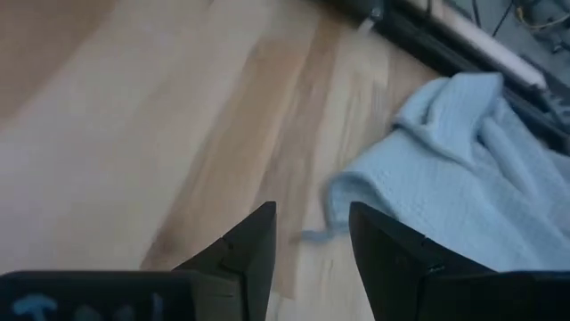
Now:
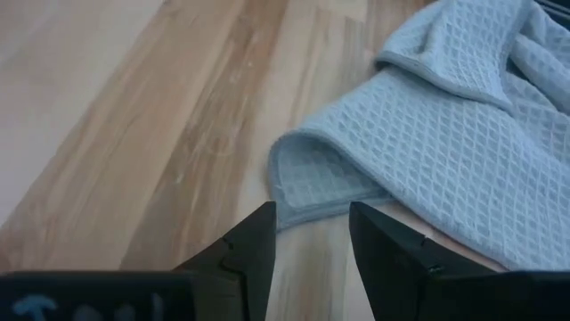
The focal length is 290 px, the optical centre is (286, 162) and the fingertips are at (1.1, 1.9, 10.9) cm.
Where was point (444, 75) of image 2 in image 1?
[437, 139]
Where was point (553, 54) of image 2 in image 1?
[505, 133]
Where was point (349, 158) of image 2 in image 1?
[377, 193]
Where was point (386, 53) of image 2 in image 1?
[402, 120]
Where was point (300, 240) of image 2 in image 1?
[342, 245]
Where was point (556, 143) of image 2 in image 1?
[498, 199]
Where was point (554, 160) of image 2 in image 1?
[496, 211]
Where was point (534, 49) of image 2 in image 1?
[494, 128]
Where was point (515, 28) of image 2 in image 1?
[485, 111]
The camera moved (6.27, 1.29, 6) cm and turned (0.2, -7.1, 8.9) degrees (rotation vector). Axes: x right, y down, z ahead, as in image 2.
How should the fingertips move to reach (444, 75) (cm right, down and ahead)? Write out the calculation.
Same point in image 1: (437, 139)
Lens distortion: small
Without the rotation = (437, 139) rotated by (-0.2, 7.1, -8.9) degrees = (480, 111)
Disparity in x = 480 - 444 = 36 px
Pixels from centre = 480 - 286 = 194 px
Depth = (focal length * move right - pixels from centre * move ahead) / disparity = (290 * 6.27 - 194 * 6) / 36 = (1818.3 - 1164) / 36 = 654.3 / 36 = 18.2 cm
Right of the camera = (x - centre x) * depth / focal length = (444 - 286) * 18.2 / 290 = 9.9 cm
Down from the camera = (y - centre y) * depth / focal length = (75 - 162) * 18.2 / 290 = -5.5 cm
Offset = (right, down, depth) - fingertips = (9.9, -5.5, 18.2) - (1.1, 1.9, 10.9) = (8.8, -7.4, 7.3) cm
Between the fingers? no
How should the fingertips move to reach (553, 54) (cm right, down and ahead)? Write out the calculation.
Same point in image 1: (505, 133)
Lens distortion: small
Without the rotation = (505, 133) rotated by (-0.2, 7.1, -8.9) degrees = (559, 91)
Disparity in y = 91 - 54 = 37 px
Pixels from centre = 91 - 162 = -71 px
Depth = (focal length * move down - pixels from centre * move ahead) / disparity = (290 * 1.29 - (-71) * 6) / 37 = (374.1 - (-426)) / 37 = 800.1 / 37 = 21.6 cm
Right of the camera: about 20.1 cm
Down from the camera: about -8.1 cm
Offset = (right, down, depth) - fingertips = (20.1, -8.1, 21.6) - (1.1, 1.9, 10.9) = (19.0, -10.0, 10.7) cm
Between the fingers? no
